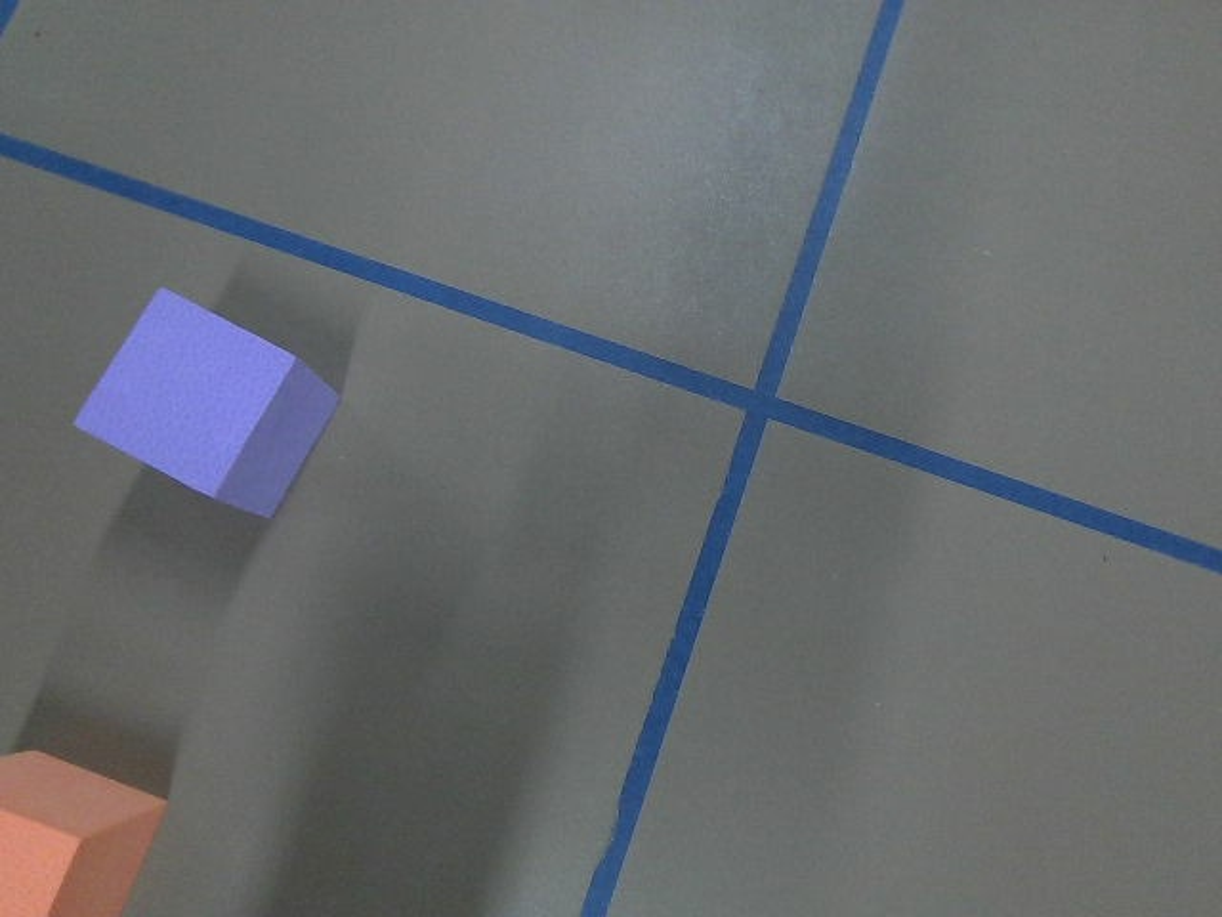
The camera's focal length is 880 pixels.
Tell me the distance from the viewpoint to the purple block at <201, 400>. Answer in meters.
around 0.326 m
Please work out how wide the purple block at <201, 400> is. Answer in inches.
around 3.2 in
